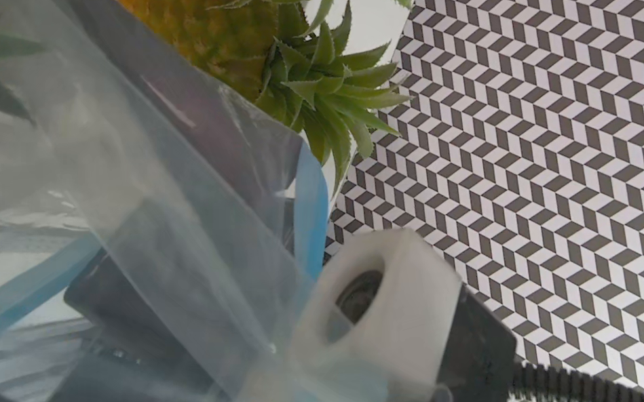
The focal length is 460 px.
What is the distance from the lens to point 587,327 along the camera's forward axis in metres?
0.617

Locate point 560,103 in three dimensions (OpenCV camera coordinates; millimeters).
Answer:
(345, -131, 603)

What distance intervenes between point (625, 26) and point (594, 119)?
0.405 ft

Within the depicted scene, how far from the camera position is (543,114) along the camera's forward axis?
0.619 m

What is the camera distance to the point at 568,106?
59.7 centimetres

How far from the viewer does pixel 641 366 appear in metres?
0.579

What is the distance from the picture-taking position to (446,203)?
2.400 feet

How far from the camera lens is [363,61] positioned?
0.303m

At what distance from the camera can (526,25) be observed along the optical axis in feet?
2.032

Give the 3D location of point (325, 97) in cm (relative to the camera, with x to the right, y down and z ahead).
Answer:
(0.5, -6.4, 29.9)

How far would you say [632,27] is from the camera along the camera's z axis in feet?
1.766

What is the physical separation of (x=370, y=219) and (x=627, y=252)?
1.347ft

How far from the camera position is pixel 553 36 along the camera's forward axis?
599mm

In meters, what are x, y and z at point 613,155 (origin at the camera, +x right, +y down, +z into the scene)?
(0.398, -0.057, 0.569)

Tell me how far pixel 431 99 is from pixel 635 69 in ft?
0.969

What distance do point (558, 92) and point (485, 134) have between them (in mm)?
120
